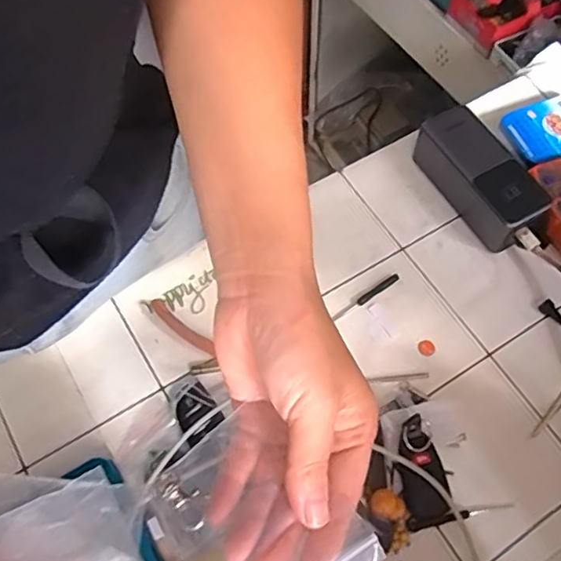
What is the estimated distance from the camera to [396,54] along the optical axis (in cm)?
134.6

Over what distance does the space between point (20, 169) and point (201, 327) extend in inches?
10.92

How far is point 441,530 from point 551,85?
463 millimetres

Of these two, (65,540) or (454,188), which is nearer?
(65,540)

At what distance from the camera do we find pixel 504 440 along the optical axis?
0.46 m

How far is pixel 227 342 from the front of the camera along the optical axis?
28.1 centimetres

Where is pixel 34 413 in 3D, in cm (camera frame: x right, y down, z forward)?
(-19.0, 10.3, 47.1)

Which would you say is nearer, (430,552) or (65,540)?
(65,540)

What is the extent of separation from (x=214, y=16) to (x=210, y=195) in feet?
0.28

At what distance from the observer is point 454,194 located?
0.54 m

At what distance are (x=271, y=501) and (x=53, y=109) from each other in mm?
185

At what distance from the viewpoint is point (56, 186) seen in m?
0.27

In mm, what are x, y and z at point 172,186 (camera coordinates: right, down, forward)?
(-78, -69, 441)

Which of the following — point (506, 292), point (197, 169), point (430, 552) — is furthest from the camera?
point (506, 292)

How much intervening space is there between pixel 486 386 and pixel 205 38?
0.34 metres

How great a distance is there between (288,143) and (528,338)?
1.052 feet

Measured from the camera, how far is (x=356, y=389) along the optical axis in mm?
270

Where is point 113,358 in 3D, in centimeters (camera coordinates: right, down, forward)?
(-13.5, 6.3, 49.2)

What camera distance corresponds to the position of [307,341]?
0.829 ft

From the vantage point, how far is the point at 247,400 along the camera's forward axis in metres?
0.29

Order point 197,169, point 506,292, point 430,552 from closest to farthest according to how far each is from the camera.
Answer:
1. point 197,169
2. point 430,552
3. point 506,292

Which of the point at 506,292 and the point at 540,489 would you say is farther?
the point at 506,292

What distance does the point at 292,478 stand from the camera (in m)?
0.26
